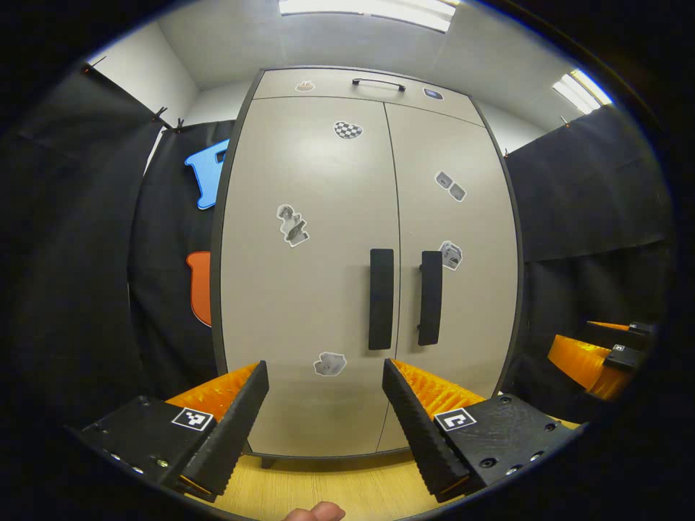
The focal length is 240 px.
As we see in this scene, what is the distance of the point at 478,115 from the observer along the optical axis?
0.38 m

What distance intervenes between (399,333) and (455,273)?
0.13 meters

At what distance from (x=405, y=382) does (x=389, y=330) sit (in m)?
0.16

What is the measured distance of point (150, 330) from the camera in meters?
0.50

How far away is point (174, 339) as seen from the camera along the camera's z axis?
526 millimetres

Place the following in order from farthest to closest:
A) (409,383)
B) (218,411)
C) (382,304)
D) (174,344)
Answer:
(174,344) > (382,304) > (409,383) > (218,411)

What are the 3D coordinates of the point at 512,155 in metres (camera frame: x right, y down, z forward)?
(0.858, -0.605, 0.843)

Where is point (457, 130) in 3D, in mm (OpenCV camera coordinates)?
(219, -288, 350)

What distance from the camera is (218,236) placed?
0.27m

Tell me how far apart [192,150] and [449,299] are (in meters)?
0.93

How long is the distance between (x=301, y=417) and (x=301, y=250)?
0.29m

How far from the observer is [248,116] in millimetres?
287

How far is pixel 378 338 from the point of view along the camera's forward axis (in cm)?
27.1

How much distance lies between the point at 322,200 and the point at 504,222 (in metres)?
0.32

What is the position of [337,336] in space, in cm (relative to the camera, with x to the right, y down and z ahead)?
(-1.2, 11.4, 29.2)

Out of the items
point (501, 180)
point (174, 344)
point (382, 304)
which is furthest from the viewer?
point (174, 344)

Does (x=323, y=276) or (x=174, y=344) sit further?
(x=174, y=344)

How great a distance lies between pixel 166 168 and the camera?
0.57 meters

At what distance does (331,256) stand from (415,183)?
0.18 m

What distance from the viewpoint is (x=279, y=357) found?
0.28 metres

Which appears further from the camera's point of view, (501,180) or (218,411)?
(501,180)

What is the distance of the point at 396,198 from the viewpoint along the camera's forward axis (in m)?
0.32

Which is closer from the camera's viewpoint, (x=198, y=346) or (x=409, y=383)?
(x=409, y=383)
